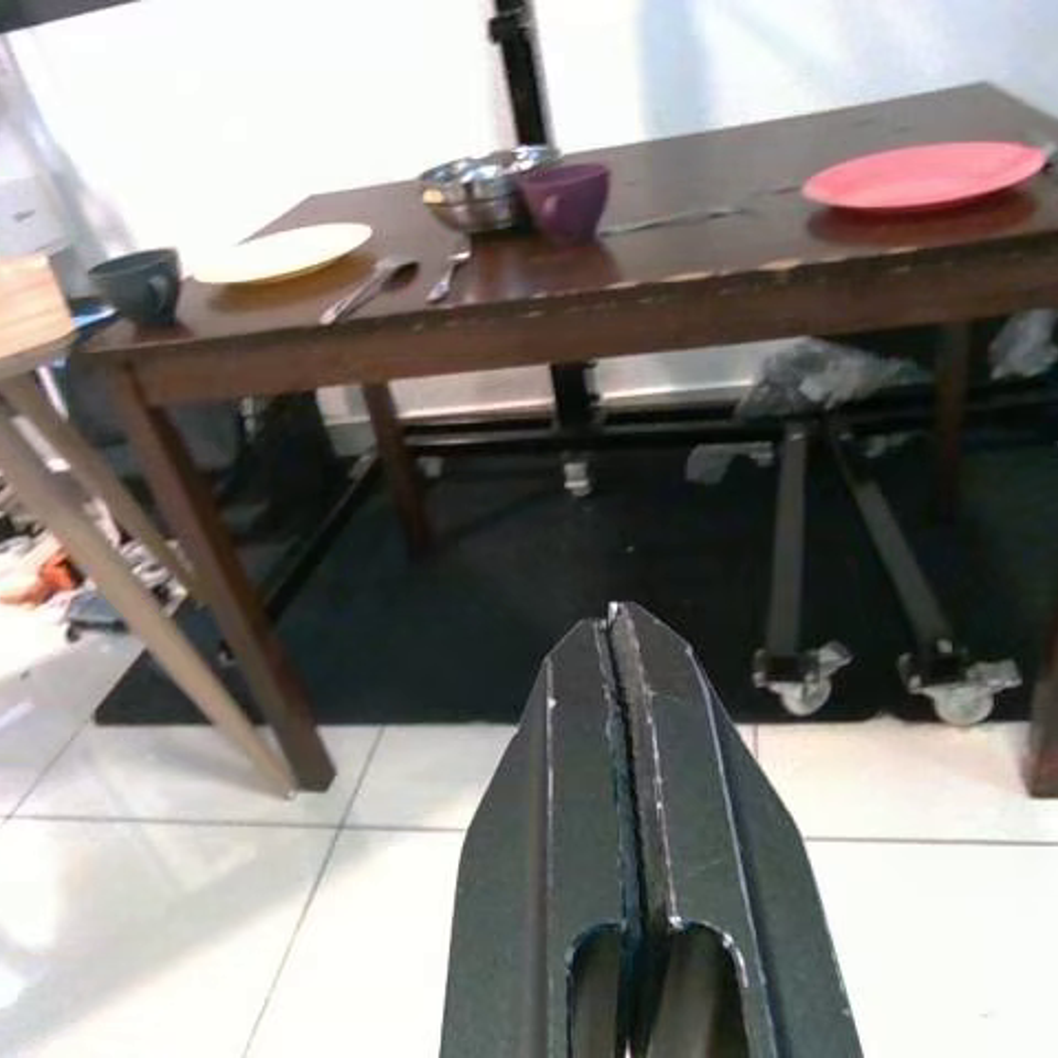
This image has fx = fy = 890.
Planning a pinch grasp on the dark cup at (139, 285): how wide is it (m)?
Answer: 0.079 m
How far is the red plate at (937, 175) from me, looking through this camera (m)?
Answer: 0.815 m
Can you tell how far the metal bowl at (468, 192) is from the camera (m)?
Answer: 0.926 m
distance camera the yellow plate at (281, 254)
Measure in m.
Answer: 0.997 m
